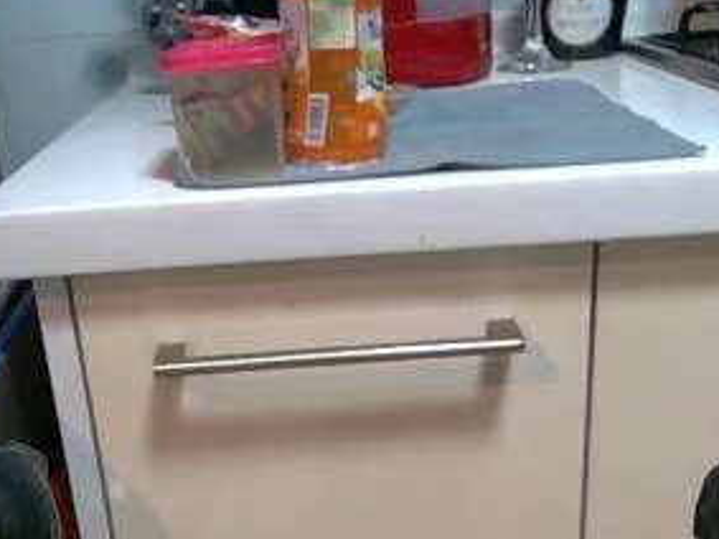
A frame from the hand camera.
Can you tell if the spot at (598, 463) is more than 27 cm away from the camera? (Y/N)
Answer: Y
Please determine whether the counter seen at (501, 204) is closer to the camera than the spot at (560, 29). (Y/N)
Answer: Y
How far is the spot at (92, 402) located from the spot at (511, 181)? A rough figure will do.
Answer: 26 cm
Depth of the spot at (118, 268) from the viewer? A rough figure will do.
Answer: Roughly 55 cm.
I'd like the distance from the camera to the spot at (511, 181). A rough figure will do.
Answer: Roughly 55 cm from the viewpoint.
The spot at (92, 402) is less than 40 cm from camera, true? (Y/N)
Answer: N
